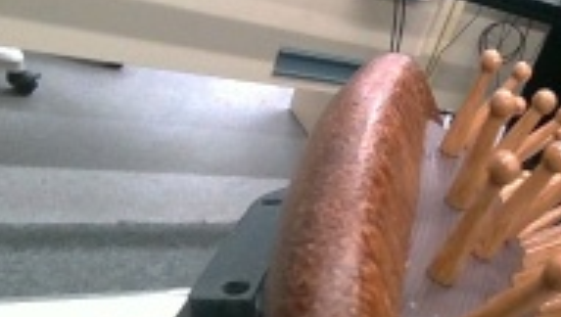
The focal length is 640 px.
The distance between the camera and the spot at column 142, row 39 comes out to 1.29 meters.
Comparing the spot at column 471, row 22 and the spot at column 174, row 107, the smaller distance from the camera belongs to the spot at column 471, row 22.
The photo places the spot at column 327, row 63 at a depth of 1.43 meters.
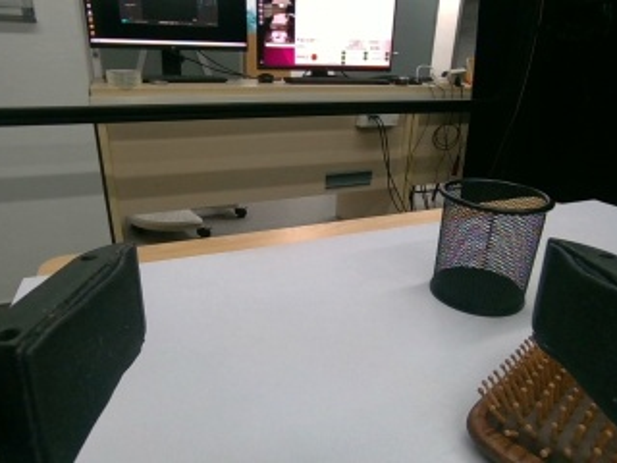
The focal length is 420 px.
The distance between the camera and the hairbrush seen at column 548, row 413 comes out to 0.23 meters.
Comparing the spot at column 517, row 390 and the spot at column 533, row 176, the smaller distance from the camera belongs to the spot at column 517, row 390.
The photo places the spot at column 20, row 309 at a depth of 0.06 meters.
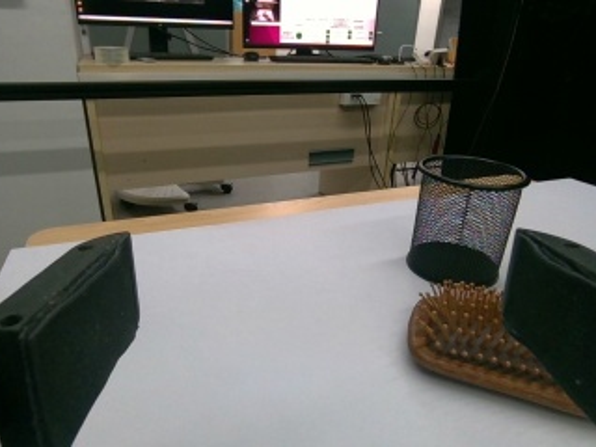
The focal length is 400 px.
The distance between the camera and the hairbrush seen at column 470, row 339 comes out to 0.26 meters.
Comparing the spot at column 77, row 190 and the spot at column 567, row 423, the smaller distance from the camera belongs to the spot at column 567, row 423.
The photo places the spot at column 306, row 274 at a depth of 0.37 meters.
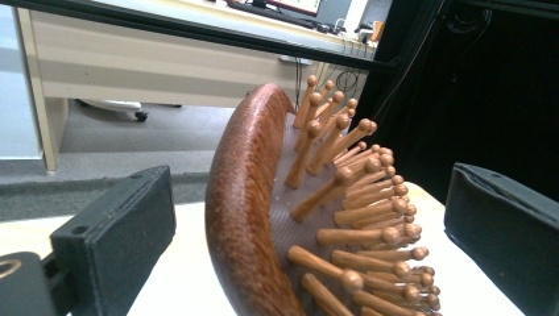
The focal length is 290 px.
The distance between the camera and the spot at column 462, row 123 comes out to 1.23 meters.
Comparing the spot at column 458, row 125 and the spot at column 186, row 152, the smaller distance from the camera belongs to the spot at column 458, row 125.
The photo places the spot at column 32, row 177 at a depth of 1.10 meters.
